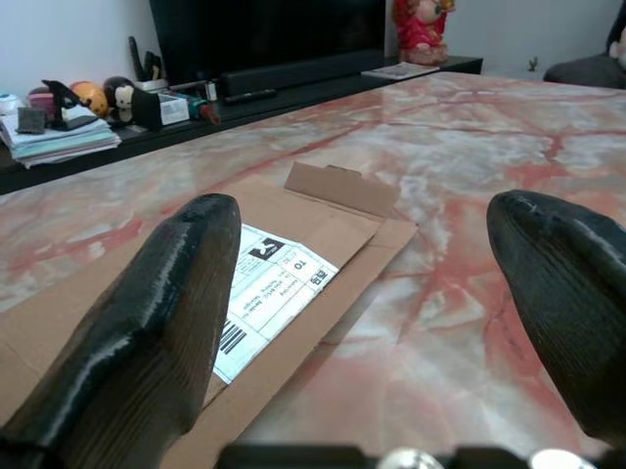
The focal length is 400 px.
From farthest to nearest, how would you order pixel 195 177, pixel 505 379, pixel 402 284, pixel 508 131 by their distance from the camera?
pixel 508 131, pixel 195 177, pixel 402 284, pixel 505 379

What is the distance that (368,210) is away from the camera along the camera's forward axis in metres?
0.314

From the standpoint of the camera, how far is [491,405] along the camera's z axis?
0.168 metres

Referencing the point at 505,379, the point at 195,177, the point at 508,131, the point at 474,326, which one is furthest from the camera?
the point at 508,131

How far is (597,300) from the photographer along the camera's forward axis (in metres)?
0.063

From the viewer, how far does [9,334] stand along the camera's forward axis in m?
0.210

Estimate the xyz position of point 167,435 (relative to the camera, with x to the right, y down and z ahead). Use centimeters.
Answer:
(-2.5, 3.6, 6.9)

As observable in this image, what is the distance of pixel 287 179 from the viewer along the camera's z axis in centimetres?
35.4

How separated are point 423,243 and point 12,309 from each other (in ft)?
0.860

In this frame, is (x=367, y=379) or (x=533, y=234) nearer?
(x=533, y=234)

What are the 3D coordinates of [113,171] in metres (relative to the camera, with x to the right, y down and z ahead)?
(-0.221, -0.066, 0.438)

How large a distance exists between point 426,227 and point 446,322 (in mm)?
98

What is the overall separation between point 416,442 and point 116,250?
0.226 metres

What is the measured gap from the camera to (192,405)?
7.2cm

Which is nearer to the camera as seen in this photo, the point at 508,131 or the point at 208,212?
the point at 208,212

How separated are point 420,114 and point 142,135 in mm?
802

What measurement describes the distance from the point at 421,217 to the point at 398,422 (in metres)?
0.175

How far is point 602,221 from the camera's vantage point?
0.069 meters

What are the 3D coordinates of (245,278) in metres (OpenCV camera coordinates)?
(-0.041, 0.029, 0.239)

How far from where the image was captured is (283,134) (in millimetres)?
510

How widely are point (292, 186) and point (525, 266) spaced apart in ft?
0.917

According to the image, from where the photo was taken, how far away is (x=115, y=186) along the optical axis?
401mm

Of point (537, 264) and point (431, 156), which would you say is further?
point (431, 156)
